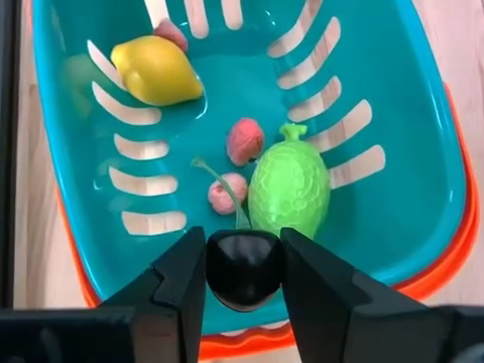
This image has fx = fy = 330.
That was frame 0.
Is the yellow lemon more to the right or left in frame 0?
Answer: left
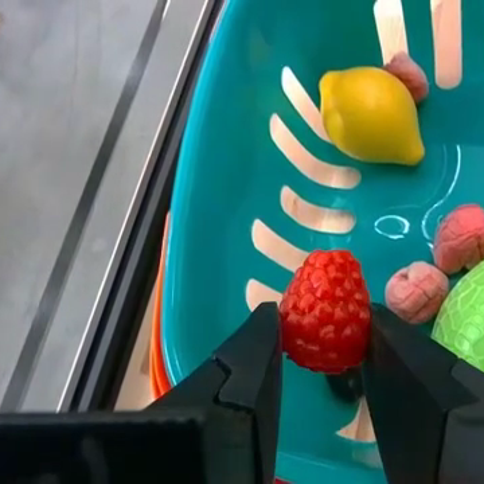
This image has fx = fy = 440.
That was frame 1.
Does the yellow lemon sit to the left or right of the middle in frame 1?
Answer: right
